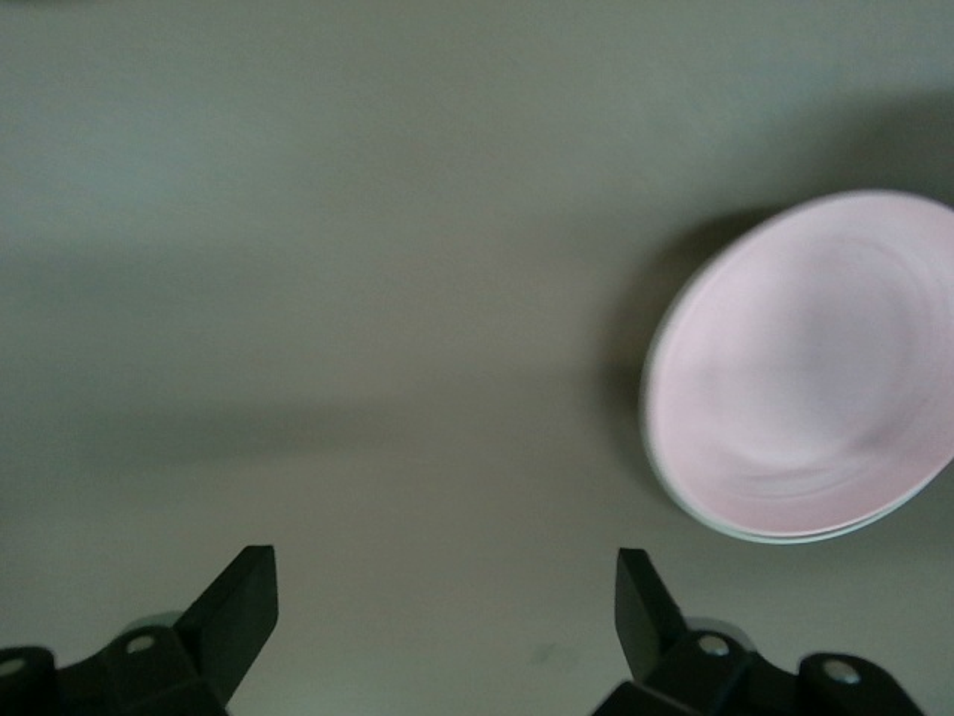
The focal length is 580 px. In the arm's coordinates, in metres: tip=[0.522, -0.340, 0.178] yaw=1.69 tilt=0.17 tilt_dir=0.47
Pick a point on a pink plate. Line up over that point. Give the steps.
Pink plate: at (799, 376)
Spot straight below the gripper: (445, 394)
Offset right in the image ≈ 0.208 m
Offset up in the image ≈ 0.008 m
Image right, in the arm's axes = (cos(yaw), sin(yaw)) = (cos(1.69), sin(1.69)) = (-0.119, 0.993)
Image up, in the arm's axes = (-sin(yaw), cos(yaw)) = (-0.993, -0.119)
Move = offset right * image right + offset up * image up = 0.208 * (-0.119, 0.993) + 0.008 * (-0.993, -0.119) = (-0.033, 0.206) m
Goal = tip + move = (0.522, -0.340) + (-0.033, 0.206) = (0.489, -0.134) m
Length of the move = sqrt((-0.033)^2 + 0.206^2) = 0.209 m
Already lined up (within 0.02 m)? 0.209 >= 0.02, so no
